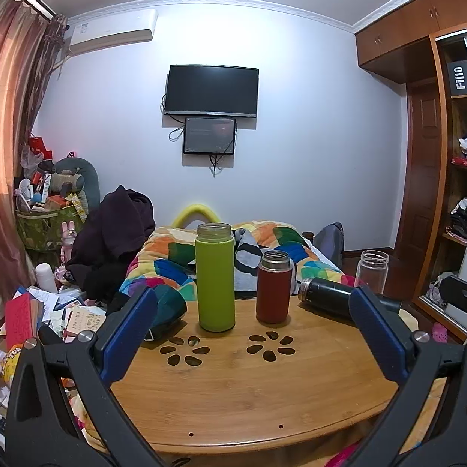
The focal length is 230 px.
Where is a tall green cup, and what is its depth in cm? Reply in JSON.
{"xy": [215, 237], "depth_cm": 33.9}
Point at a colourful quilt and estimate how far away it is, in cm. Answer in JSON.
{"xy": [163, 261], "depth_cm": 82.8}
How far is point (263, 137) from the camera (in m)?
1.845
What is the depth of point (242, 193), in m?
1.930
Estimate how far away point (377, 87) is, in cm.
193.8
